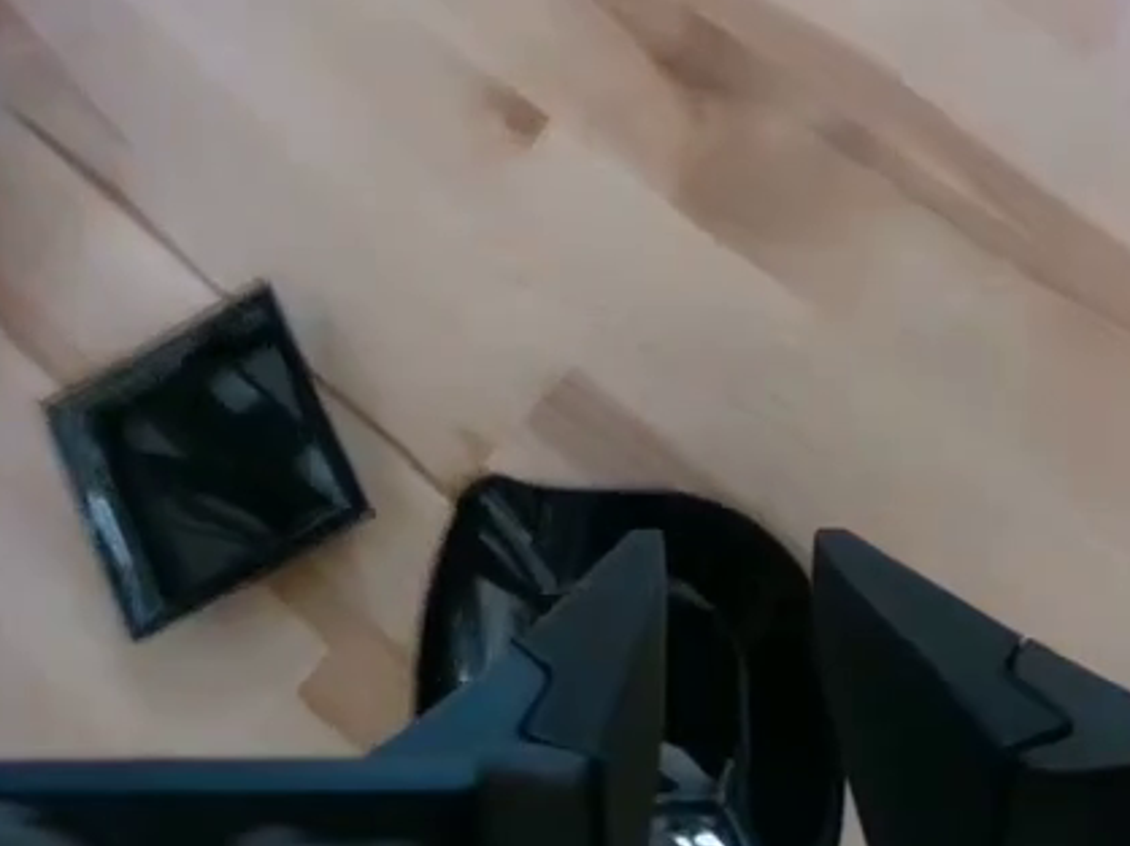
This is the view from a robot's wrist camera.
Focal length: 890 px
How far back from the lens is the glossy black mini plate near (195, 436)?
0.210 metres
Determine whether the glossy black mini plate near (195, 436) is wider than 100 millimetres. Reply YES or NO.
NO
